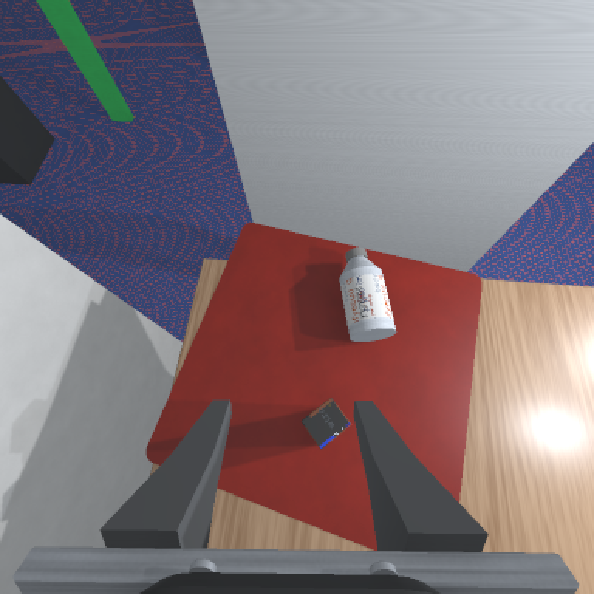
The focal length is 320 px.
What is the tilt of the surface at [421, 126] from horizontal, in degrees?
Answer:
90
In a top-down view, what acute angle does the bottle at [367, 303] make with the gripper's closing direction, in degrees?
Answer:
84
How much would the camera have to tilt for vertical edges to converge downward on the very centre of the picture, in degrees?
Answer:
23
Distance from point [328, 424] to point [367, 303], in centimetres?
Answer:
17.0
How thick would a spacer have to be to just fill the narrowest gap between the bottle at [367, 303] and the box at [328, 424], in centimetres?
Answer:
9.1
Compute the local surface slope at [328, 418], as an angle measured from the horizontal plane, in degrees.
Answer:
0
